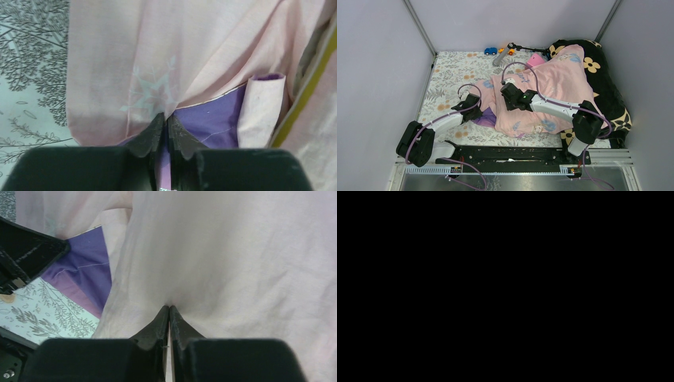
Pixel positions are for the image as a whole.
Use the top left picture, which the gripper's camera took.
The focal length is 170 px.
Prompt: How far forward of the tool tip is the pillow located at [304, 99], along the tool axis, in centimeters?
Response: The along-axis distance from the fingertips to the pillow located at [304, 99] works out to 1.4 cm.

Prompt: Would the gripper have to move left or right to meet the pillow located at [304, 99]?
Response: The pillow located at [304, 99] lies to the gripper's right.

